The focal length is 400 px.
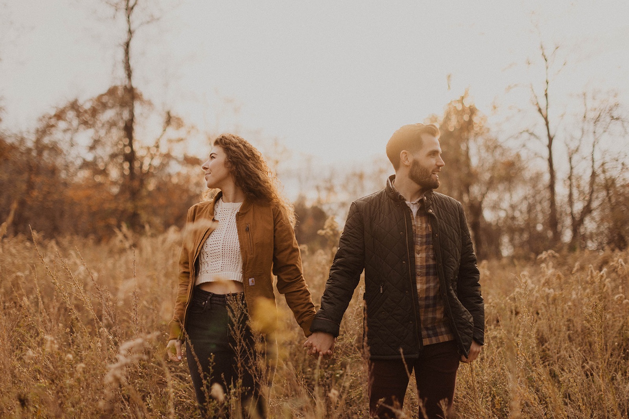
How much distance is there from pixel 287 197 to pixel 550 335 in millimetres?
2831

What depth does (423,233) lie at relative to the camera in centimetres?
254

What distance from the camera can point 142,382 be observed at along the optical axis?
213 centimetres

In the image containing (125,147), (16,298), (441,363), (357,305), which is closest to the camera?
(441,363)

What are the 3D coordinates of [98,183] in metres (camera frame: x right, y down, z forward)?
(-9.95, -1.22, 18.61)

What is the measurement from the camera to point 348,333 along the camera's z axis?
3592 millimetres

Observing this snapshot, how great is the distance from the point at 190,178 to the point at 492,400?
818 inches

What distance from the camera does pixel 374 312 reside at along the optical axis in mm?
2500

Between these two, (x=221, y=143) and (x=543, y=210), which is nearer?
(x=221, y=143)

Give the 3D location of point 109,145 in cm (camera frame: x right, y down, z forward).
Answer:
(-1010, -313, 1983)

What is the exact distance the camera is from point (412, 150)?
8.47 feet

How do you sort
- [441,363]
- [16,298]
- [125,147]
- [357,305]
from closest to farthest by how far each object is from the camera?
[441,363], [357,305], [16,298], [125,147]

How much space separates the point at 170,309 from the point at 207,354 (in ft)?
5.68

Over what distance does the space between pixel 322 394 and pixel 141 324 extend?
1.65 m

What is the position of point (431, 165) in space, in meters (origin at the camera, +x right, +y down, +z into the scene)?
(0.73, -0.27, 2.51)

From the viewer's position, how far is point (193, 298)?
8.12 feet

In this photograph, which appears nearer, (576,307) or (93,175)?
(576,307)

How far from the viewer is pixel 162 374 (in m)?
3.69

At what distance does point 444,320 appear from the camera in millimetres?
2463

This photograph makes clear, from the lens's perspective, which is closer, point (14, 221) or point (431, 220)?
point (431, 220)

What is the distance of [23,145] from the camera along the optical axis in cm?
1803

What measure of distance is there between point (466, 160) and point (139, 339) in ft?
58.3

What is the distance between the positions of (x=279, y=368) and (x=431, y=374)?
1100 mm
